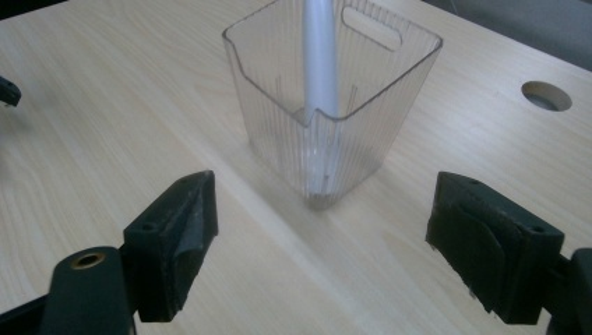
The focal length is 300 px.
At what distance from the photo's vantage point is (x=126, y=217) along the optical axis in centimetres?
23.3

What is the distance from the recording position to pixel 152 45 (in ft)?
1.199

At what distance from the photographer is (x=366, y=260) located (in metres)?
0.217

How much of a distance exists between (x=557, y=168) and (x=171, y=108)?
0.365m

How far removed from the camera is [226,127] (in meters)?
0.288

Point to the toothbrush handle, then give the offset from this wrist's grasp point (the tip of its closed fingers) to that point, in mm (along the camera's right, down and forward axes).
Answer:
(320,63), offset (8, -77, 93)

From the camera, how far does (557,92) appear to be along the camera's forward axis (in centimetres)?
33.7

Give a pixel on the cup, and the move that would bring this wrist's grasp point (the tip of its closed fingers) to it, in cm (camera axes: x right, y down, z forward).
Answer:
[349, 131], offset (2.1, -2.6, 5.5)

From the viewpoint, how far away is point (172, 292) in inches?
2.69

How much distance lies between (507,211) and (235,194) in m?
0.201

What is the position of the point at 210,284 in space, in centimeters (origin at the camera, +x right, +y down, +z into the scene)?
(-5.8, 7.9, 20.5)

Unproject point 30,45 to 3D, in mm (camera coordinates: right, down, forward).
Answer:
(-317, -146, 361)

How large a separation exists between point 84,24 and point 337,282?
441 mm

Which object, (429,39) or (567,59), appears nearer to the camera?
(429,39)

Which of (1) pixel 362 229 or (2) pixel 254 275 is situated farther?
(1) pixel 362 229

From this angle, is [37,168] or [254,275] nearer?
[254,275]

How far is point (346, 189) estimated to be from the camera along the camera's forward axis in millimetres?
239

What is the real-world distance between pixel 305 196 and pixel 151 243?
182 mm

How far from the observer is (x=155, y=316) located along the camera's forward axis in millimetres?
69
